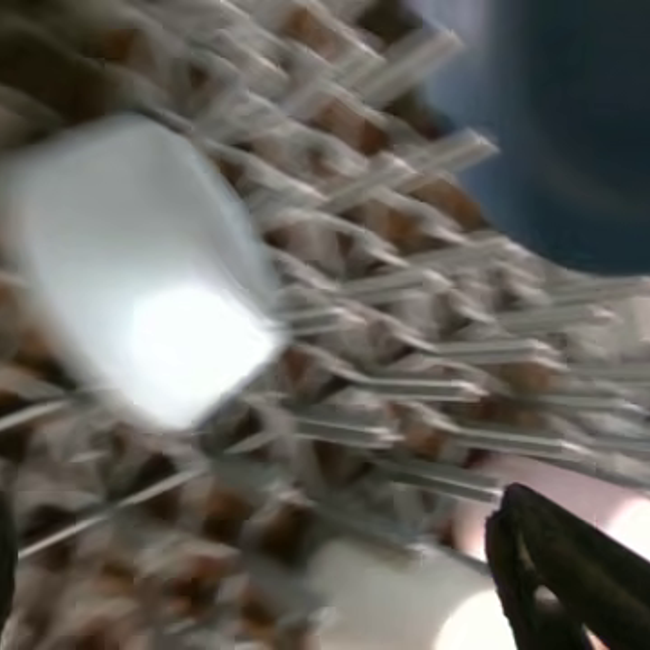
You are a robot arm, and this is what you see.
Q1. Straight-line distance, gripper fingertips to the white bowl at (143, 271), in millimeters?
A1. roughly 99mm

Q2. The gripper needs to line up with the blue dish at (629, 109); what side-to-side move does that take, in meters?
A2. right 0.162m

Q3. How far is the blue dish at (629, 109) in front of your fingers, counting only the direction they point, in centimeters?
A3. roughly 19.0cm

